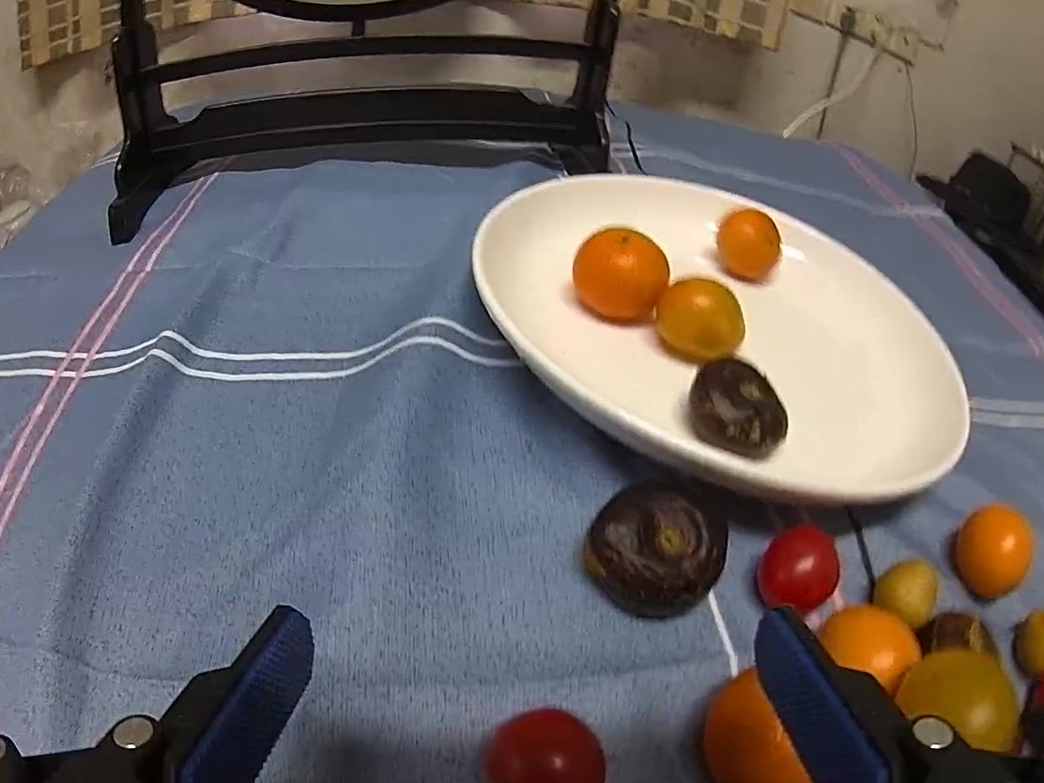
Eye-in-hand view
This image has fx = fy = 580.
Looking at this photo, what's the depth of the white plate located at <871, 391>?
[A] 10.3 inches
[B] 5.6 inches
A
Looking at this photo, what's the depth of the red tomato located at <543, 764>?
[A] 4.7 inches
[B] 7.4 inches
A
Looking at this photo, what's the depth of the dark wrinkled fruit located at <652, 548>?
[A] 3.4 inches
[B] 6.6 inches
B
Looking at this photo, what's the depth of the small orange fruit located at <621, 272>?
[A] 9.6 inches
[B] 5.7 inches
A
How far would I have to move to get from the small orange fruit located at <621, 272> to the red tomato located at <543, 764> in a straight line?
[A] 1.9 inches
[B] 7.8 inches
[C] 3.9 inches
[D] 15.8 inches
B
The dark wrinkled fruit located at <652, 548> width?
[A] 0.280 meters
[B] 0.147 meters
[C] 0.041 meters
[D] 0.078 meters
C
